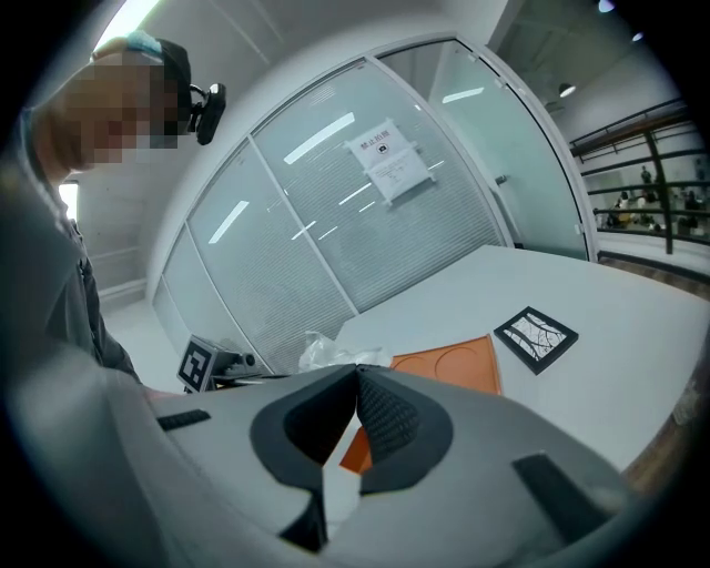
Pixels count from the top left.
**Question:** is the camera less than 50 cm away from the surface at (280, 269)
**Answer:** No.

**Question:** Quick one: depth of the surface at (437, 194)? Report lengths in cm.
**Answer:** 86.9 cm.

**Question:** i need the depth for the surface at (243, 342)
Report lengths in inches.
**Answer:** 54.7 in.

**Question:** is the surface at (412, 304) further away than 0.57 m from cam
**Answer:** Yes.

